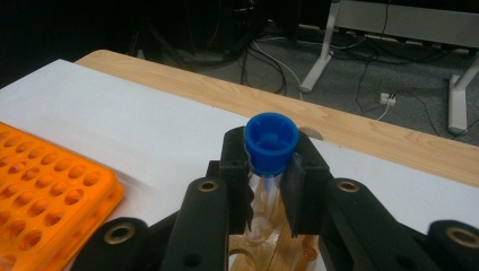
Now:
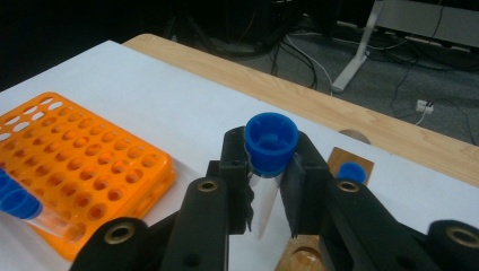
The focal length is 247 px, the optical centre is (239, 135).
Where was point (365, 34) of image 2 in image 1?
[326, 35]
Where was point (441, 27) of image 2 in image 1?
[391, 24]
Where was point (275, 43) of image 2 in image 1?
[242, 50]
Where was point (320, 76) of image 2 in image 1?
[288, 78]
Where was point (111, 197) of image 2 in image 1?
[47, 221]
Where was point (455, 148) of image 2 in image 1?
[401, 135]
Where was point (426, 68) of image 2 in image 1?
[386, 63]
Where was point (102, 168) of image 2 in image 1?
[39, 193]
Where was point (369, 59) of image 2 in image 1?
[334, 58]
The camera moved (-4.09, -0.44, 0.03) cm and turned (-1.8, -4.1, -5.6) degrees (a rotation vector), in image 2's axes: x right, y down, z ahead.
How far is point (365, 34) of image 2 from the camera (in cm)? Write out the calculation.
In image 1: (326, 35)
Lens distortion: small
Without the rotation = (326, 35) rotated by (1.8, 4.1, 5.6) degrees = (358, 33)
Disparity in x = 358 − 365 = -7 px, too small to triangulate
Estimated depth ≈ 142.3 cm
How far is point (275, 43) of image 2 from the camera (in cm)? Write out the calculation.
In image 1: (242, 50)
Lens distortion: small
Without the rotation = (242, 50) rotated by (1.8, 4.1, 5.6) degrees = (269, 42)
Disparity in x = 269 − 275 = -6 px, too small to triangulate
Estimated depth ≈ 173.2 cm
